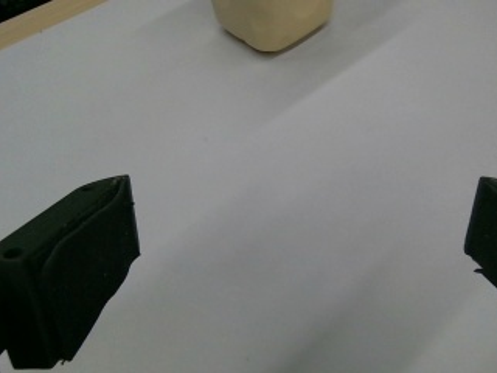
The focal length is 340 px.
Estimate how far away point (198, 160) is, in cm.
22.3
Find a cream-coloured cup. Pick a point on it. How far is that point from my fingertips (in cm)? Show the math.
Where the fingertips would meet: pixel (308, 192), depth ≈ 11.2 cm
Cream-coloured cup: pixel (269, 24), depth ≈ 24.5 cm
Ahead = object depth - fingertip depth = 24.5 - 11.2 = 13.3 cm
Right of the fingertips ≈ -1.6 cm
Down from the fingertips ≈ -12.0 cm
Distance = √(ahead² + right² + down²) = √(13.3² + (-1.6)² + (-12.0)²) = 18.0 cm
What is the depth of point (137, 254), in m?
0.092
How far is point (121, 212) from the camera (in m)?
0.085
